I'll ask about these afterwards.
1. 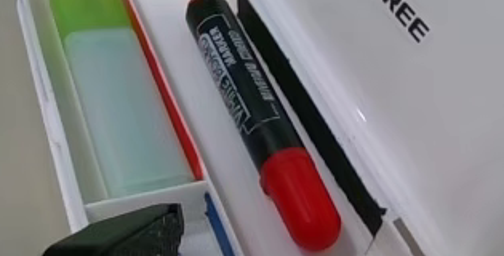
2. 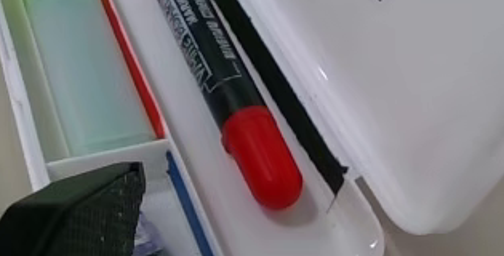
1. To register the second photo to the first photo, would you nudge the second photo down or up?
down
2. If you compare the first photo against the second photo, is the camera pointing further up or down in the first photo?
up
